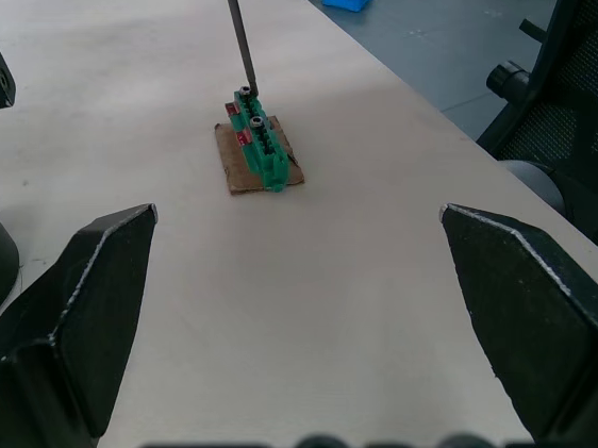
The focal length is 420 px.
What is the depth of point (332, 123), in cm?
18.3
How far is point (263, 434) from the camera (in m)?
0.101
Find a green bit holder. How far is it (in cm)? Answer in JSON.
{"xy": [265, 155], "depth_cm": 14.6}
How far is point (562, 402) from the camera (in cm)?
6.4
